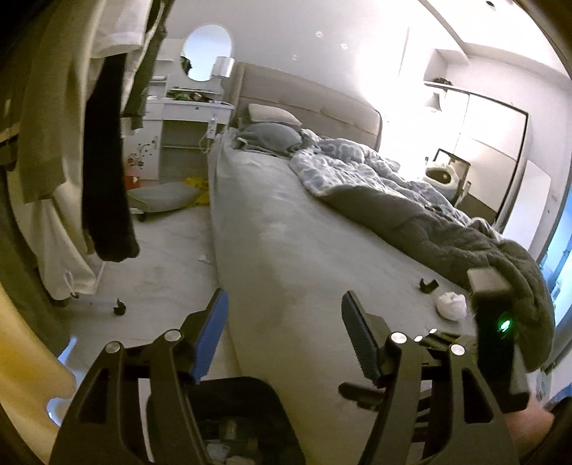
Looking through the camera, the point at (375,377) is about 2.5 inches away.
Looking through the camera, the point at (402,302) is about 12.9 inches away.
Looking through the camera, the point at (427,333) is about 10.5 inches away.
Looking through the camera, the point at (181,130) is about 54.6 inches away.
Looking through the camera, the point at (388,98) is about 75.6 inches away.
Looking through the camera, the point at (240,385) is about 11.8 inches away.
